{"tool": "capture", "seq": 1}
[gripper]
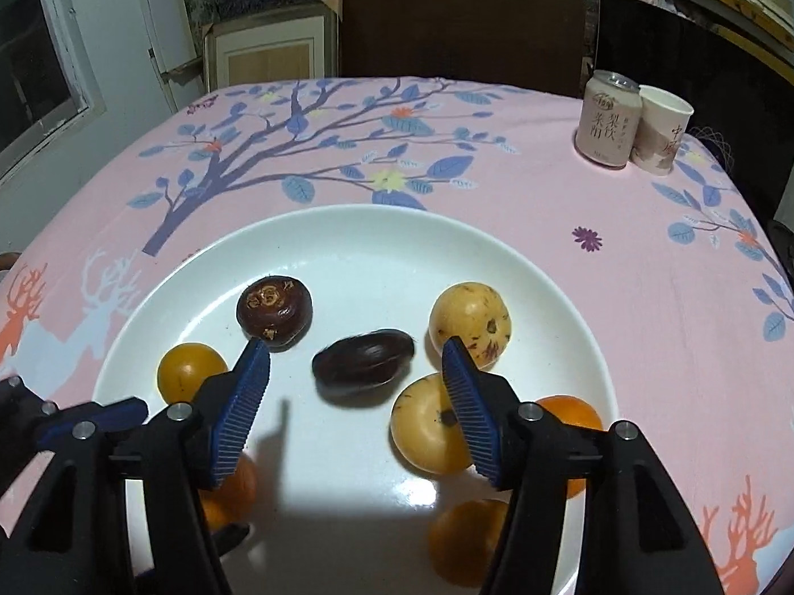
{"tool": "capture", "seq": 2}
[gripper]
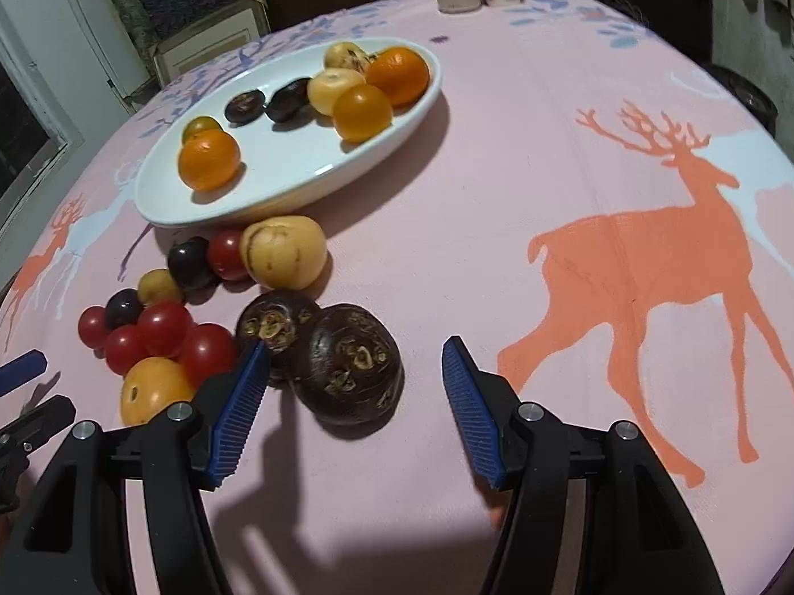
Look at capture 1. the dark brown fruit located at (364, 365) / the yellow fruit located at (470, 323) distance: 0.049 metres
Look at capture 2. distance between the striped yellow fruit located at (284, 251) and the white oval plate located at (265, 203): 0.032 metres
